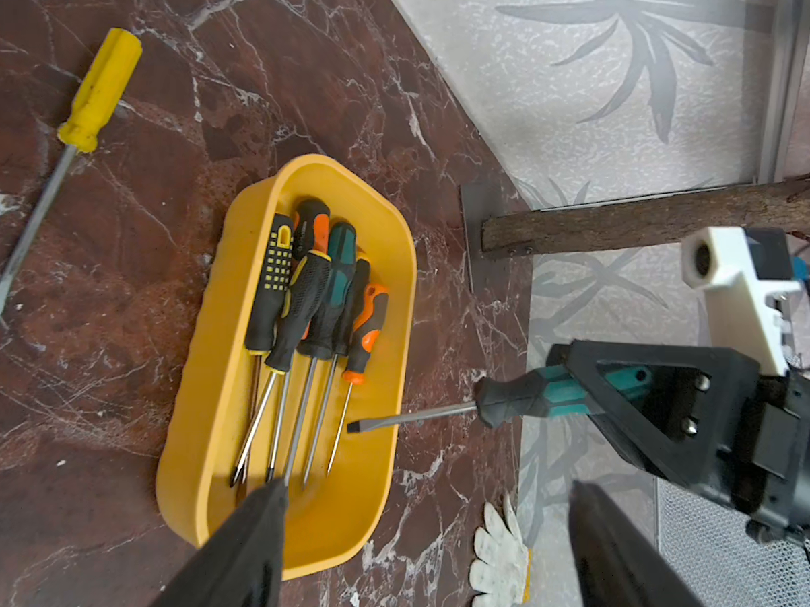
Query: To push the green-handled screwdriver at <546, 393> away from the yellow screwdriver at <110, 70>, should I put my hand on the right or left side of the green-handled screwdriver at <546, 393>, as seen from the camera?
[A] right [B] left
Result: [B] left
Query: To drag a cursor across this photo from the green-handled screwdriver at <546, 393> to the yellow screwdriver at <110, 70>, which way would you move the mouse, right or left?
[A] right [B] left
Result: [B] left
